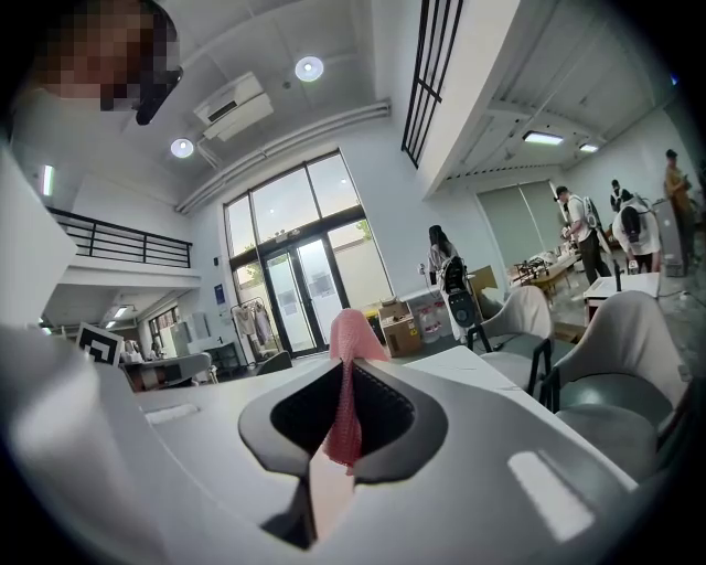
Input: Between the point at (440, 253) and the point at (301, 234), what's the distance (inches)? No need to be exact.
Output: Approximately 101 inches
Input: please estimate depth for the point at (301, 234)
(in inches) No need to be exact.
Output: Approximately 128 inches
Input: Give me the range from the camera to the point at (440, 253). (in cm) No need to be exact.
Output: Approximately 178 centimetres
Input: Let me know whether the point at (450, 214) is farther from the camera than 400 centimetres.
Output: Nope
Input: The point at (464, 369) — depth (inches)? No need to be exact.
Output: Approximately 15 inches
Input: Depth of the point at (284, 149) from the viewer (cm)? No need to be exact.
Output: Approximately 297 centimetres
